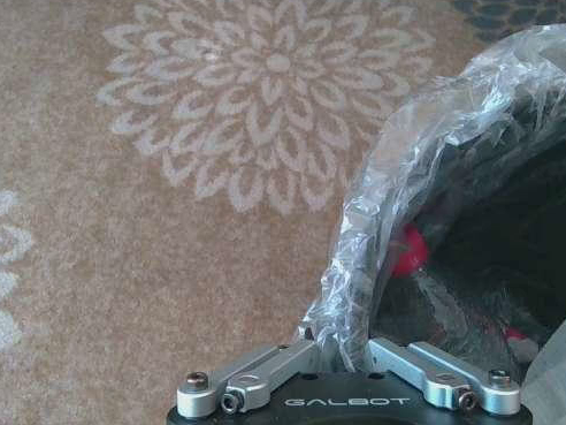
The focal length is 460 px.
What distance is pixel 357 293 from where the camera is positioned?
0.525 ft

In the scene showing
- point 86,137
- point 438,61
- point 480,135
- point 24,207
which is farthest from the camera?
point 438,61

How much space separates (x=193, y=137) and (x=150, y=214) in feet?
0.369

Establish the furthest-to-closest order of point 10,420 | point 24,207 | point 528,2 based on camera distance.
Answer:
point 528,2 > point 24,207 > point 10,420

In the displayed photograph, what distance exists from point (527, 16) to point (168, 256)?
2.103ft

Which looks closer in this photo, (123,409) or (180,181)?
(123,409)

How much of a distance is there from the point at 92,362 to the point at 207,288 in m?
0.132

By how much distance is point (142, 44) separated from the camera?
2.048 feet

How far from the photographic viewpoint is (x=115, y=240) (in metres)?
0.508

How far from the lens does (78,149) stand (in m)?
0.553

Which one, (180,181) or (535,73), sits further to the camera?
(180,181)

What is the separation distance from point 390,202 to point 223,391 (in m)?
0.083

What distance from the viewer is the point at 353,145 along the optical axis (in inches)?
22.63

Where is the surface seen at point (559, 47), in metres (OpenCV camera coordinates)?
(0.108, -0.065, 0.173)

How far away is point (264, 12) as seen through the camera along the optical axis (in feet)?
2.167

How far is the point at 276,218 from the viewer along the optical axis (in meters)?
0.528

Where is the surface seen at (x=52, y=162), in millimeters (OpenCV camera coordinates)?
(-268, -57, 543)

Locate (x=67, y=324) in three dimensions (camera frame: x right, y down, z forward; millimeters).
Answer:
(-219, 114, 468)

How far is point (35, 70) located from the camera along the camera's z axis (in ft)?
1.958

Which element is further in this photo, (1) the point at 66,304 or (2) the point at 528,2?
(2) the point at 528,2

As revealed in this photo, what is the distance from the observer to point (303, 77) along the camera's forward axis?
2.019ft

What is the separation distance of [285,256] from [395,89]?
0.284 m

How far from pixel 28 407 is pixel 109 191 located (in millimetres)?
234
